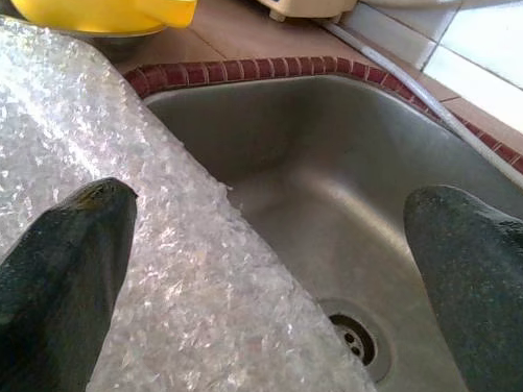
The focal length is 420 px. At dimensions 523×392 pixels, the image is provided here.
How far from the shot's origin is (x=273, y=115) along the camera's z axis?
1.388 feet

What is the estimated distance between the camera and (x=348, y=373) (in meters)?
0.134

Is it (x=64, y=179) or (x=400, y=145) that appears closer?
(x=64, y=179)

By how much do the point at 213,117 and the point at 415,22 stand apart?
30.0cm

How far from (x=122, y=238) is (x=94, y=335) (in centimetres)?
2.3

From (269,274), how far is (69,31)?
0.648 feet

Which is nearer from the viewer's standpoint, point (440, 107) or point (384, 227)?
point (440, 107)

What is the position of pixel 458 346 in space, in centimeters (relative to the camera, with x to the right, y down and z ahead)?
(3.8, 2.9, 8.3)

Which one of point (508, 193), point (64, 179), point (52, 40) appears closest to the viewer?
point (64, 179)

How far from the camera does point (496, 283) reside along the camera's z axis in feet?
0.231

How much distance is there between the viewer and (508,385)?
0.070m

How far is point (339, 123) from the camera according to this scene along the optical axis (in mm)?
467

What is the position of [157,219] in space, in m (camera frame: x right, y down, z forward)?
(-0.039, 0.008, 0.154)

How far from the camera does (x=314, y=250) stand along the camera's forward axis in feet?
1.482

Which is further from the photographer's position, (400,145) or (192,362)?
(400,145)

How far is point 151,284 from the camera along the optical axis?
0.435 feet

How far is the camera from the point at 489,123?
443 mm

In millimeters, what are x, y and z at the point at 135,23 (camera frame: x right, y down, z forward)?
(-81, -111, 258)

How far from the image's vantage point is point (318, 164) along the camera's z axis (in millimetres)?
497

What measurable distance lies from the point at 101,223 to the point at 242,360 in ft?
0.216

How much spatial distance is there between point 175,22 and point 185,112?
81 millimetres

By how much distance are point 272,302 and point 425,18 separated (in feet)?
1.529

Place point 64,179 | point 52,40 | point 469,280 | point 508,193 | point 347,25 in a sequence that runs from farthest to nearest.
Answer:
1. point 347,25
2. point 508,193
3. point 52,40
4. point 64,179
5. point 469,280
